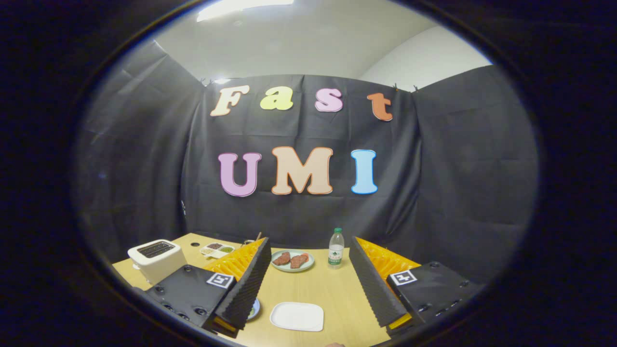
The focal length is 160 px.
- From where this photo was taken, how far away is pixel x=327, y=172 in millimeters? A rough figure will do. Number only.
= 901
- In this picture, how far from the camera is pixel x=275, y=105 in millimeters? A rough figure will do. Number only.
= 941
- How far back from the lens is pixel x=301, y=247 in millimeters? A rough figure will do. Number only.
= 893
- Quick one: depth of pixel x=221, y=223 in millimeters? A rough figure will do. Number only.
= 896
